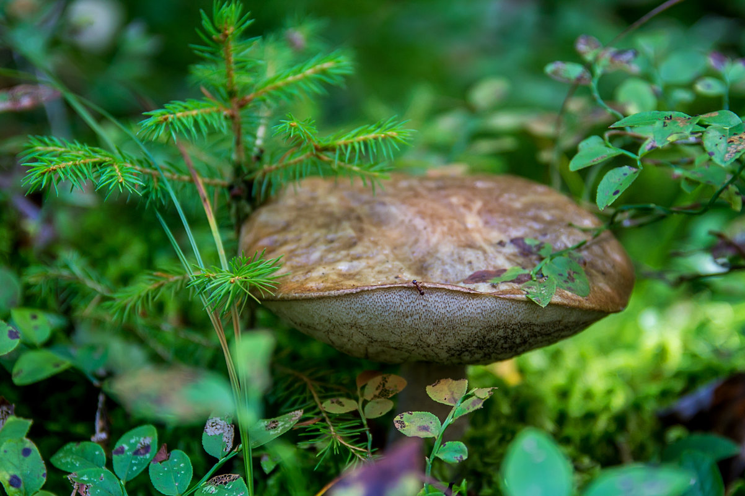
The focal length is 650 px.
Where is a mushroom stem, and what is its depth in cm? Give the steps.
Location: (423, 399)
Endpoints: (408, 362), (461, 436)
Size in the image = sqrt((461 - 408)^2 + (436 - 362)^2) = 91 px
True size ≈ 3.4 cm
Depth = focal length * true size / size in the image = 650 * 3.4 / 91 = 24.3 cm
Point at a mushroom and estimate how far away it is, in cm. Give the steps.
Location: (431, 268)
Endpoints: (243, 250), (630, 280)
Size in the image = sqrt((630 - 243)^2 + (280 - 250)^2) = 388 px
True size ≈ 12.1 cm
Depth = focal length * true size / size in the image = 650 * 12.1 / 388 = 20.3 cm
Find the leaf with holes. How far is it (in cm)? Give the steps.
Location: (649, 118)
Endpoints: (608, 126), (693, 117)
Size in the image = sqrt((693 - 608)^2 + (126 - 117)^2) = 85 px
True size ≈ 2.5 cm
Depth = focal length * true size / size in the image = 650 * 2.5 / 85 = 19.1 cm
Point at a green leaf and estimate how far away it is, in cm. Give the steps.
Location: (173, 392)
Endpoints: (109, 388), (232, 397)
Size in the image = sqrt((232 - 109)^2 + (397 - 388)^2) = 123 px
True size ≈ 3.0 cm
Depth = focal length * true size / size in the image = 650 * 3.0 / 123 = 15.9 cm
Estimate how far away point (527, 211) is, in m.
0.222
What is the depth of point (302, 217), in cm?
22.1
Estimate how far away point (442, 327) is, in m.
0.189
